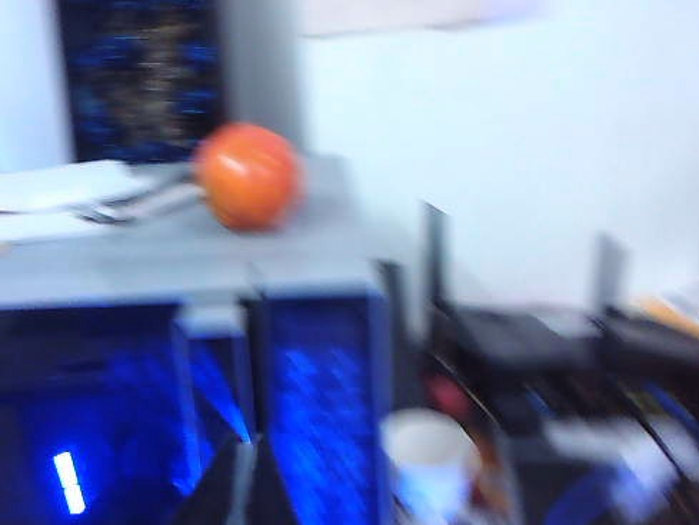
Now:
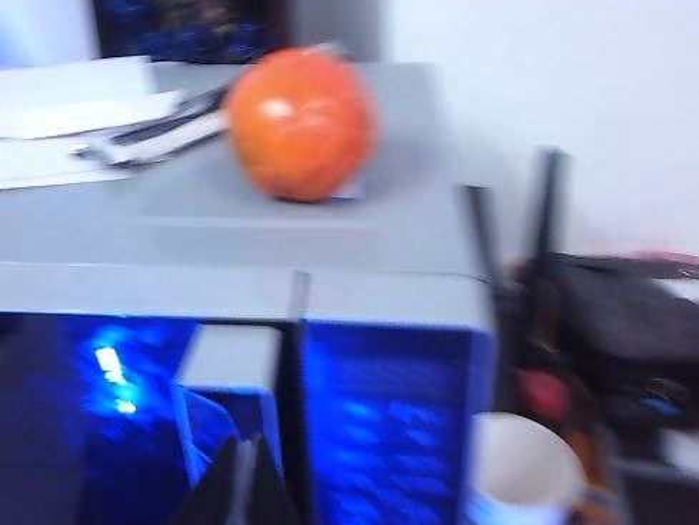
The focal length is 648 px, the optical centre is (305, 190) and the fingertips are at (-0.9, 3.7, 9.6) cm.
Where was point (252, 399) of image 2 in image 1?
[231, 341]
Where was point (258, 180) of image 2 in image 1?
[221, 222]
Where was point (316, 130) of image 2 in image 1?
[260, 177]
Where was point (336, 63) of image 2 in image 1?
[271, 135]
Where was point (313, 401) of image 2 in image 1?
[270, 354]
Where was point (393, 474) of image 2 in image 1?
[326, 409]
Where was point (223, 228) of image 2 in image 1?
[199, 250]
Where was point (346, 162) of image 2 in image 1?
[283, 198]
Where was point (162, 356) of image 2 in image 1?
[157, 333]
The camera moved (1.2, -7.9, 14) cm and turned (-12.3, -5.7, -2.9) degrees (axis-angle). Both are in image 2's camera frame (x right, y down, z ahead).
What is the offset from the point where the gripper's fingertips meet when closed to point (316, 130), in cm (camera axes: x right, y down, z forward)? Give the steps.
Same point in image 1: (260, 177)
Lens distortion: small
With the camera's turn undone = (260, 177) rotated by (12.3, 5.7, 2.9) degrees = (329, 34)
Disparity in y = 34 - 130 = -96 px
Pixels from centre = 34 - 190 = -156 px
Depth = (focal length · move down - pixels from centre · move ahead) / disparity = (648 · (-7.9) - (-156) · 14) / (-96) = (-5119.2 - (-2184)) / (-96) = -2935.2 / (-96) = 30.6 cm
Right of the camera = (x - centre x) · depth / focal length = (316 - 305) · 30.6 / 648 = 0.5 cm
Down from the camera = (y - centre y) · depth / focal length = (130 - 190) · 30.6 / 648 = -2.8 cm
Offset = (right, down, depth) - fingertips = (0.5, -2.8, 30.6) - (-0.9, 3.7, 9.6) = (1.4, -6.5, 21.0) cm
Between the fingers? no
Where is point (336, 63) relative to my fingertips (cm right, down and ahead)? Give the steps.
Same point in image 1: (271, 135)
Lens distortion: small
With the camera's turn undone = (271, 135) rotated by (12.3, 5.7, 2.9) degrees = (342, -10)
Disparity in y = -10 - 63 = -73 px
Pixels from centre = -10 - 190 = -200 px
Depth = (focal length · move down - pixels from centre · move ahead) / disparity = (648 · (-7.9) - (-200) · 14) / (-73) = (-5119.2 - (-2800)) / (-73) = -2319.2 / (-73) = 31.8 cm
Right of the camera = (x - centre x) · depth / focal length = (336 - 305) · 31.8 / 648 = 1.5 cm
Down from the camera = (y - centre y) · depth / focal length = (63 - 190) · 31.8 / 648 = -6.2 cm
Offset = (right, down, depth) - fingertips = (1.5, -6.2, 31.8) - (-0.9, 3.7, 9.6) = (2.4, -9.9, 22.2) cm
Between the fingers? no
